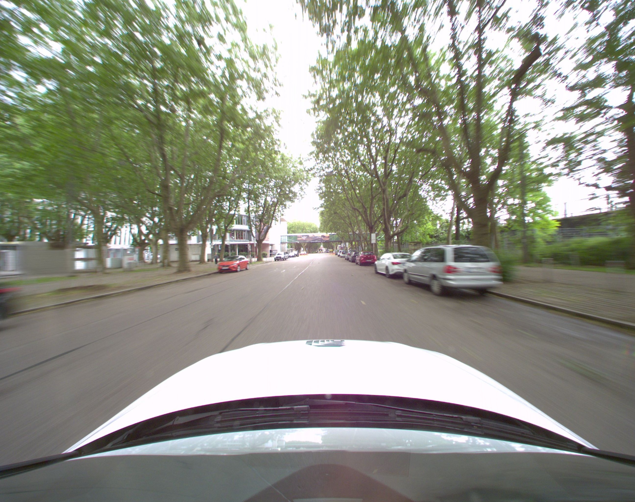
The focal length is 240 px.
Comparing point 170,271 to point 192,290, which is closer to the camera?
point 192,290

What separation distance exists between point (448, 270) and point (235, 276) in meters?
13.4

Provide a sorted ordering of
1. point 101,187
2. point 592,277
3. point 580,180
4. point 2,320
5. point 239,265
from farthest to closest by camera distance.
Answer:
point 239,265 → point 580,180 → point 101,187 → point 592,277 → point 2,320

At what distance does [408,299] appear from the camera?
7.44 meters

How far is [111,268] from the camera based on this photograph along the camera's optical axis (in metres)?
27.1

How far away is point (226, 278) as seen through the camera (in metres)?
15.3

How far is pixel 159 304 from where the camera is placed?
25.0 ft

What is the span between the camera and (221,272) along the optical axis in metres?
20.5

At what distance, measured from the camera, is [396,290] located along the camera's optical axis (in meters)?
9.01

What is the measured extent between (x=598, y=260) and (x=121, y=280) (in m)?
28.3

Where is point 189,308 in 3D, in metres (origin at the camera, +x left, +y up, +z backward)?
(3.79, -1.68, -6.82)

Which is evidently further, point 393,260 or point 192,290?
point 393,260

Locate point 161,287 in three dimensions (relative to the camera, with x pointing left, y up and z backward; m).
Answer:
(8.33, -1.94, -12.30)

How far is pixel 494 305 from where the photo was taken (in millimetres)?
6576

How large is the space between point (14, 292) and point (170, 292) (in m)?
4.76

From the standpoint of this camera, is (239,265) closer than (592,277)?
No

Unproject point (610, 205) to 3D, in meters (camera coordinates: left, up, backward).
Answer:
(-19.87, 2.99, -16.36)

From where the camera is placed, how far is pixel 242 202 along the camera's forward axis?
2031 inches

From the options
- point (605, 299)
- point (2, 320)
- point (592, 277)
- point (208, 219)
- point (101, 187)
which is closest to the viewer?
point (2, 320)

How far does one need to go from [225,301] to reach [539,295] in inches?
380

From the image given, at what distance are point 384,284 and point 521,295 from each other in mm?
4849

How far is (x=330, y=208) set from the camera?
43668 mm

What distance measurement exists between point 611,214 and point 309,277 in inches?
732
